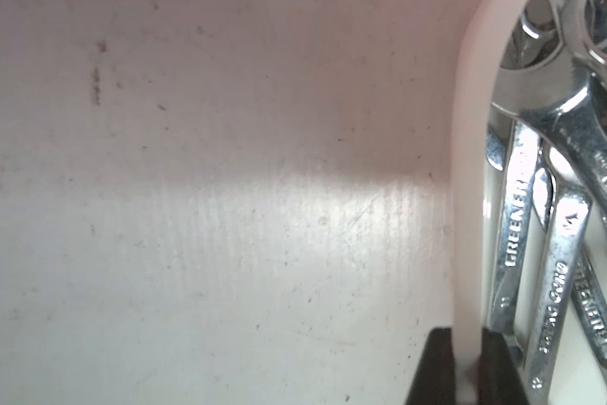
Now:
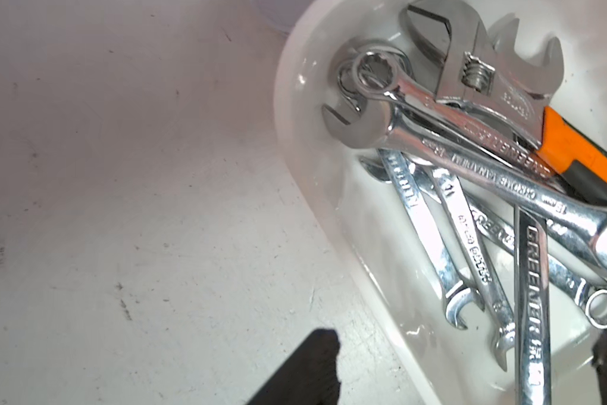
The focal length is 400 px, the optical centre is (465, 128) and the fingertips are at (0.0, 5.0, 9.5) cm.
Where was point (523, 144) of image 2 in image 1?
out of view
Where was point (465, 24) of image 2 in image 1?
out of view
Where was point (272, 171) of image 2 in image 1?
[400, 22]
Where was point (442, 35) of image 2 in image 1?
out of view
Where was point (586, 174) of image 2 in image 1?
out of view
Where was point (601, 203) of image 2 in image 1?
out of view
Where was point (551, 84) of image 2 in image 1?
out of view
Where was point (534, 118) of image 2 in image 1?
out of view
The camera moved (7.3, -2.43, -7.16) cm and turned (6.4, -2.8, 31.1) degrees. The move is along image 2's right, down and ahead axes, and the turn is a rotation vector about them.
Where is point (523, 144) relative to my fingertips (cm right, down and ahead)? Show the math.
In image 1: out of view, so can't triangulate
Depth by eye ~ 20.2 cm
Right of the camera = (x - centre x) * depth / focal length = (523 - 465) * 20.2 / 400 = 2.9 cm
Down from the camera = (y - centre y) * depth / focal length = (144 - 128) * 20.2 / 400 = 0.8 cm
From the fingertips = (right, down, depth) - fingertips = (2.9, 0.8, 20.2) - (0.0, 5.0, 9.5) = (2.9, -4.2, 10.7) cm
Would closing now pinch that exact spot? no
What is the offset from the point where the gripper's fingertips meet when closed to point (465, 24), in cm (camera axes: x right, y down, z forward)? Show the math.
In image 1: out of view, so can't triangulate
Depth by eye ~ 21.1 cm
Right of the camera ~ 0.0 cm
Down from the camera ~ -5.2 cm
From the fingertips = (right, down, depth) - fingertips = (0.0, -5.2, 21.1) - (0.0, 5.0, 9.5) = (0.0, -10.2, 11.6) cm
Would closing now pinch that exact spot? no
